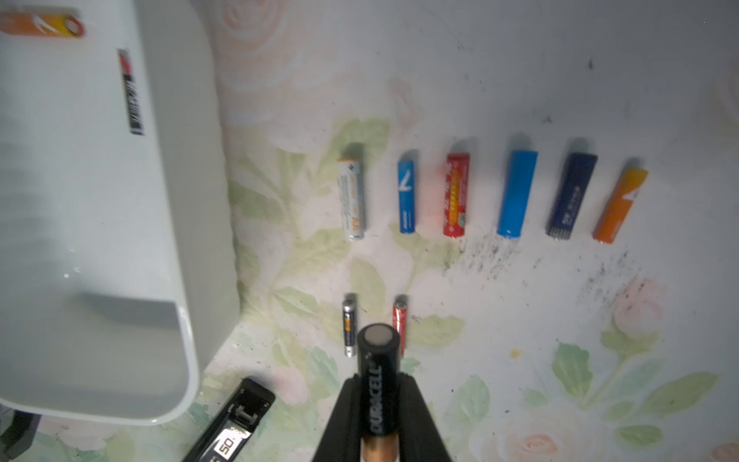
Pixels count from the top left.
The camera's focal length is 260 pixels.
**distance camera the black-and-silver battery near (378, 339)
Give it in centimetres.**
I'd say 8.0 centimetres.

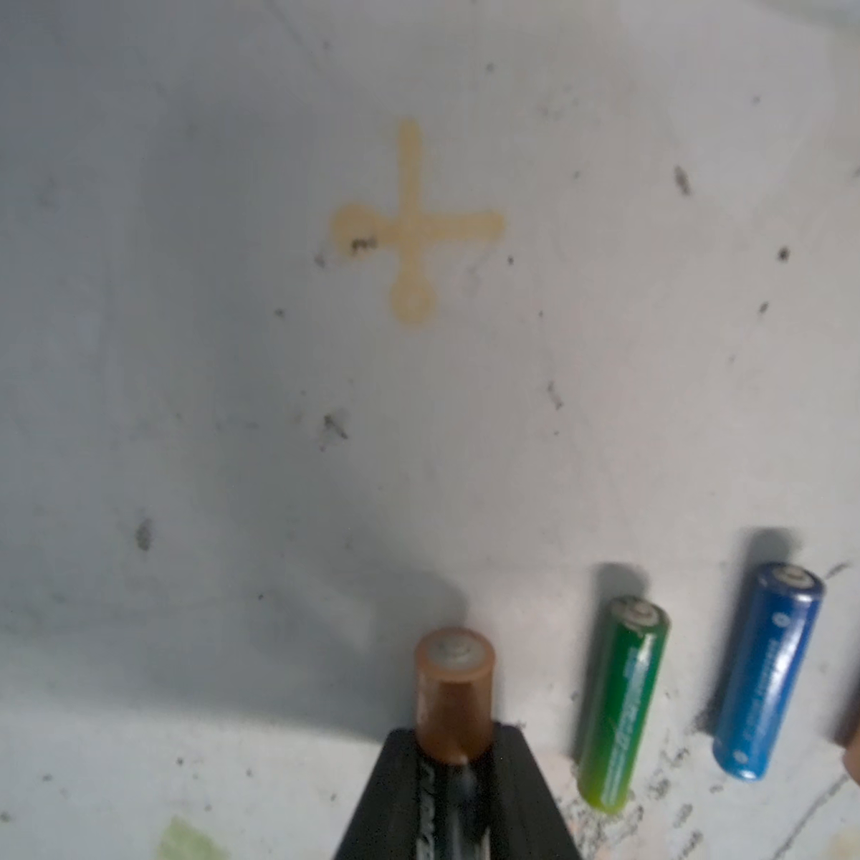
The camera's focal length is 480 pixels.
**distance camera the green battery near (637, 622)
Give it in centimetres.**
I'd say 8.6 centimetres.

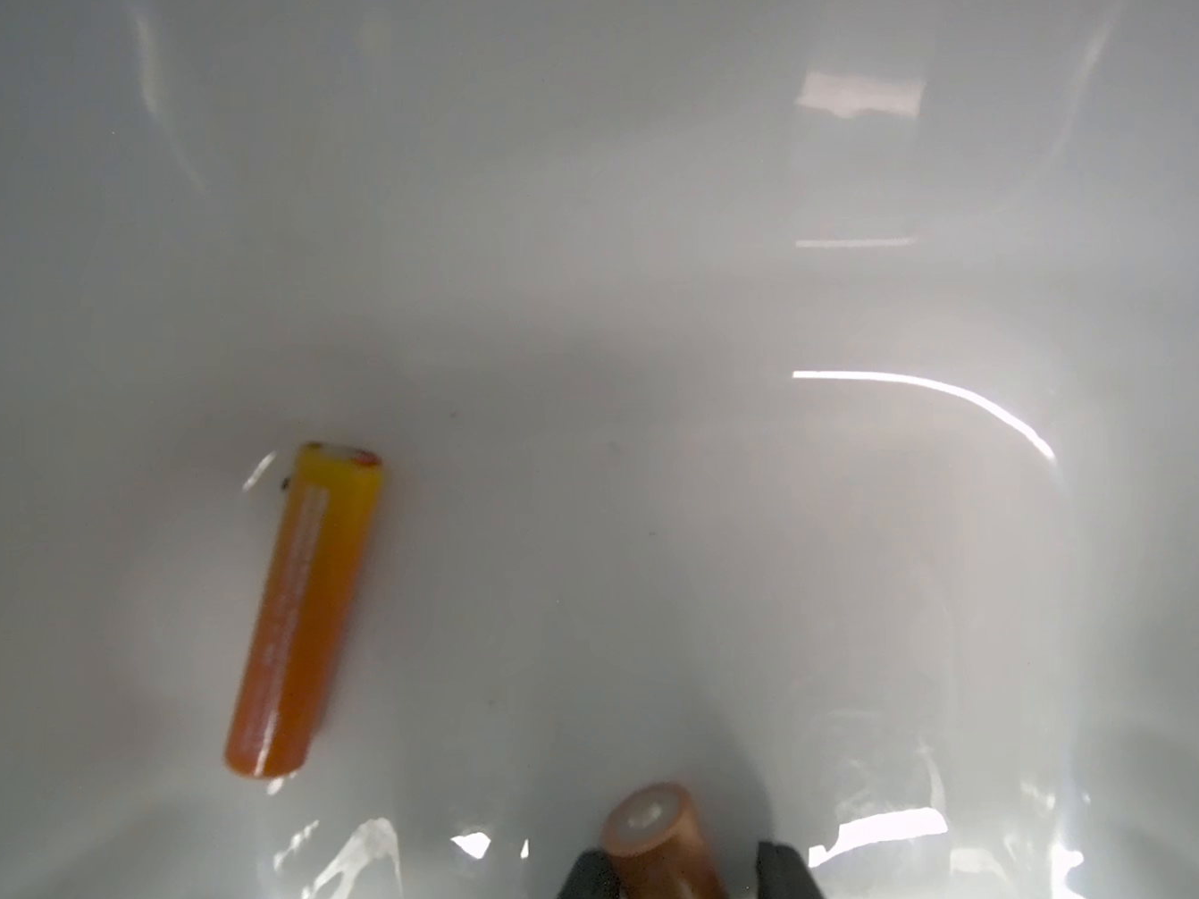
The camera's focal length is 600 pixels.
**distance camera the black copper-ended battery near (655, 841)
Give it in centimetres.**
I'd say 8.3 centimetres.

